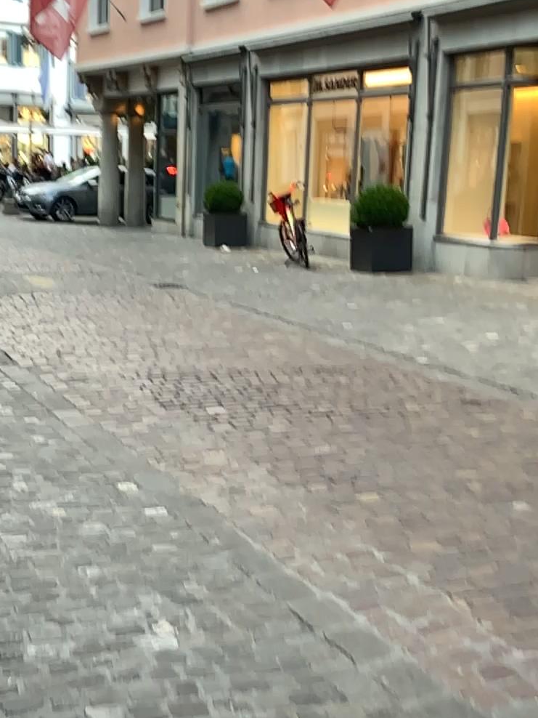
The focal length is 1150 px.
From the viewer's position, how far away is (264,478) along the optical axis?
4.92 metres

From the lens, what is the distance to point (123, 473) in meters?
4.92

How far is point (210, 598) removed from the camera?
3.59 metres

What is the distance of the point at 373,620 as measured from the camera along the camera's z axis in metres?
3.44

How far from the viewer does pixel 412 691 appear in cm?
296

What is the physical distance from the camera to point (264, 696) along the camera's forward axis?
114 inches

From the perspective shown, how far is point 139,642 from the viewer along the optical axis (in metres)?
3.21

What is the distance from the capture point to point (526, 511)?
448 cm
